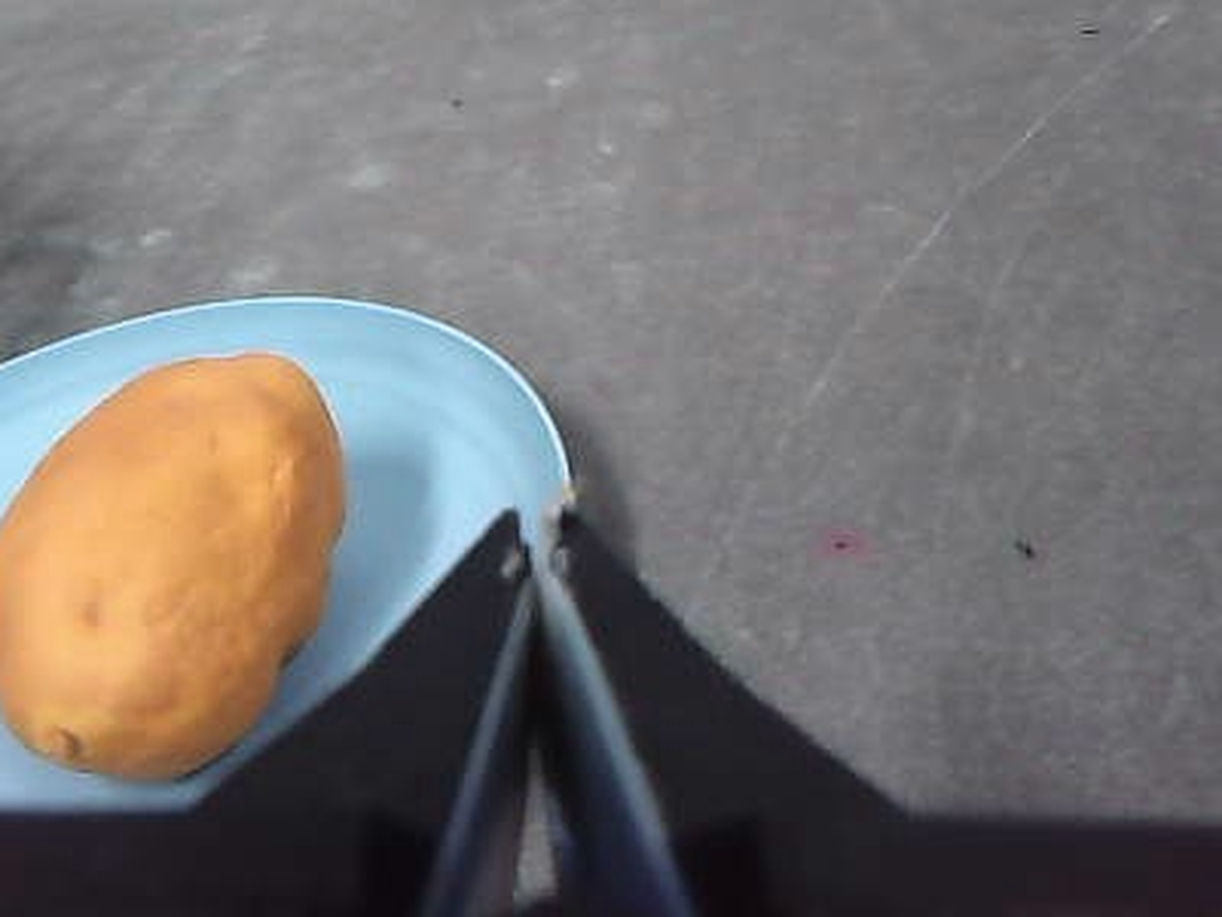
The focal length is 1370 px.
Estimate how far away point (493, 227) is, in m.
0.434
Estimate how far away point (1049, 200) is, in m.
0.388
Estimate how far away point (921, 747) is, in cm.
25.0
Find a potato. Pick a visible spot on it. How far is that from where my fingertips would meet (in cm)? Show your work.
Where the fingertips would meet: at (536, 545), depth ≈ 13.4 cm
Potato: at (157, 560), depth ≈ 25.3 cm
Forward = object depth - fingertip depth = 25.3 - 13.4 = 11.9 cm
Right of the fingertips ≈ -7.0 cm
Down from the fingertips ≈ 2.6 cm
Distance = sqrt(forward^2 + right^2 + down^2) = sqrt(11.9^2 + (-7.0)^2 + 2.6^2) = 14.0 cm
